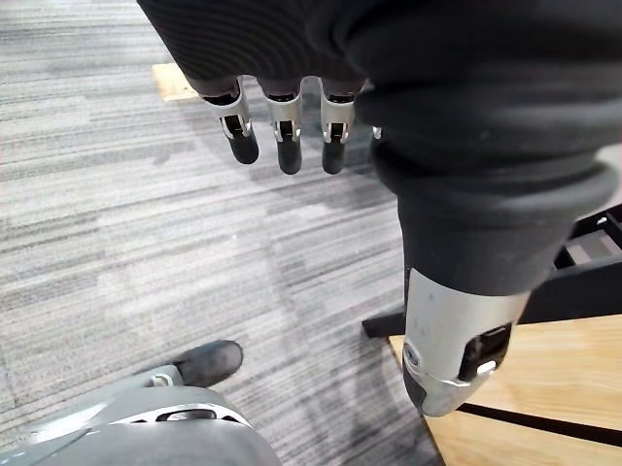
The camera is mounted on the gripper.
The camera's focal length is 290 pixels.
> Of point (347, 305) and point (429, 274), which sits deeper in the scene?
point (347, 305)
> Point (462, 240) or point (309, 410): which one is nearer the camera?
point (462, 240)
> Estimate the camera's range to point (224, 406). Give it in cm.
around 21.9 centimetres
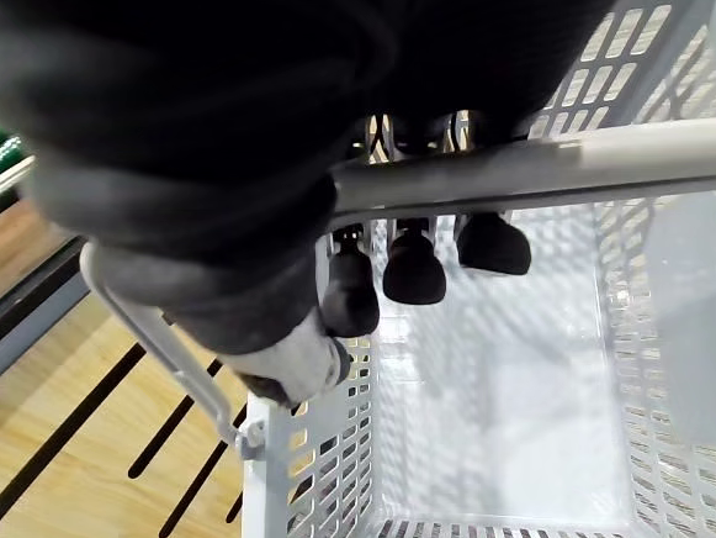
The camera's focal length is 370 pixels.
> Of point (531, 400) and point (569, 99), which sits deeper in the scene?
point (531, 400)
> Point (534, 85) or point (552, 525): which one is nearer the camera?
point (534, 85)
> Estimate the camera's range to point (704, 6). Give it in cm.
around 18.0 centimetres
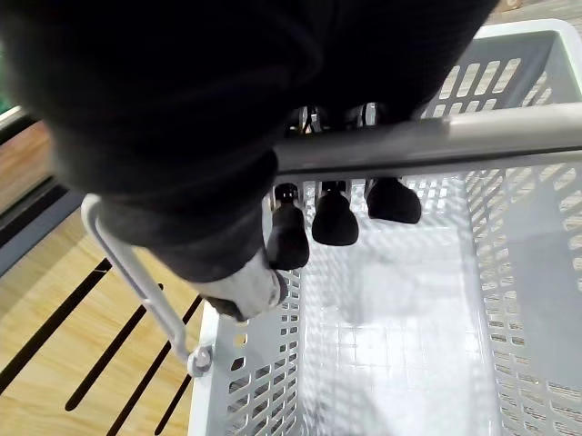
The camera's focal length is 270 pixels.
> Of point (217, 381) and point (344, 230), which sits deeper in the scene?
point (217, 381)
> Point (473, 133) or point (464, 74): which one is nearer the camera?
point (473, 133)
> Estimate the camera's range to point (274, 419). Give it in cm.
around 26.0 centimetres
